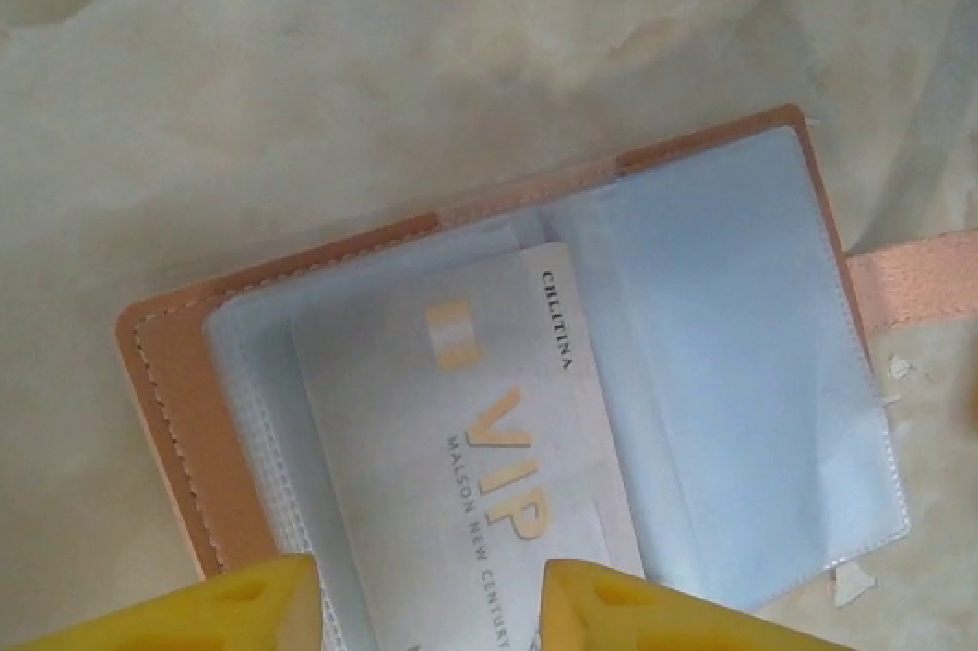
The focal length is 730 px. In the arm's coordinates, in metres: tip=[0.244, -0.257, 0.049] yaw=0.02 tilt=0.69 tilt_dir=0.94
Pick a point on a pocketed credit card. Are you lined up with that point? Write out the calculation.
Pocketed credit card: pixel (456, 391)
Spot straight below the gripper: (359, 552)
Gap right in the image ≈ 0.017 m
Gap up in the image ≈ 0.026 m
Image right, in the arm's axes = (cos(yaw), sin(yaw)) = (cos(0.02), sin(0.02)) = (1.000, 0.020)
Image up, in the arm's axes = (-sin(yaw), cos(yaw)) = (-0.020, 1.000)
Move = gap right × image right + gap up × image up = 0.017 × (1.000, 0.020) + 0.026 × (-0.020, 1.000) = (0.016, 0.026) m
Goal = tip + move = (0.244, -0.257) + (0.016, 0.026) = (0.260, -0.231) m
Distance to move = √(0.016² + 0.026²) = 0.031 m
Lined up (within 0.02 m)? 0.031 ≥ 0.02, so no
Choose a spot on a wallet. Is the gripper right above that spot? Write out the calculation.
Wallet: pixel (729, 312)
Spot straight below the gripper: (359, 552)
Gap right in the image ≈ 0.083 m
Gap up in the image ≈ 0.042 m
Image right, in the arm's axes = (cos(yaw), sin(yaw)) = (cos(0.02), sin(0.02)) = (1.000, 0.020)
Image up, in the arm's axes = (-sin(yaw), cos(yaw)) = (-0.020, 1.000)
Move = gap right × image right + gap up × image up = 0.083 × (1.000, 0.020) + 0.042 × (-0.020, 1.000) = (0.082, 0.044) m
Goal = tip + move = (0.244, -0.257) + (0.082, 0.044) = (0.326, -0.213) m
Distance to move = √(0.082² + 0.044²) = 0.093 m
Lined up (within 0.02 m)? 0.093 ≥ 0.02, so no
